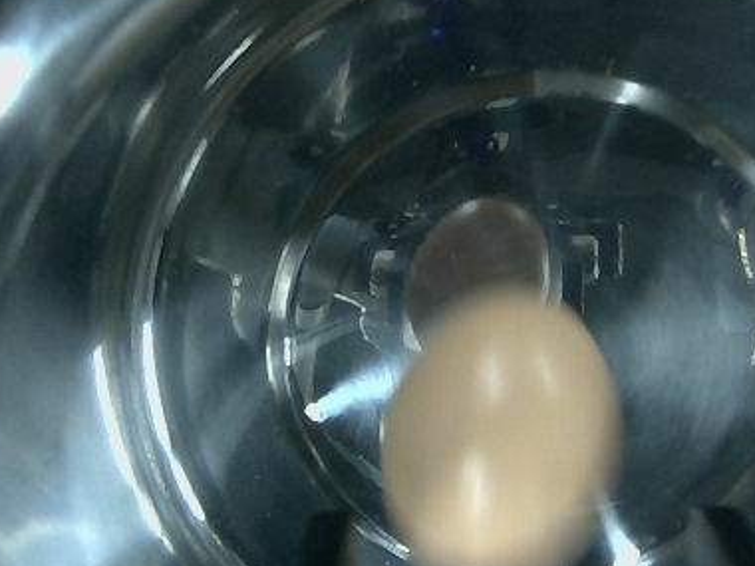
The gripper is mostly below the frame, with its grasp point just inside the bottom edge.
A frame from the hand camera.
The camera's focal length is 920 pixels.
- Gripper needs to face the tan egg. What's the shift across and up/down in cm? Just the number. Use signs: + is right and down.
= -0.2, -1.9
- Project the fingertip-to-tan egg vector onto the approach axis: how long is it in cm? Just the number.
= 1.8
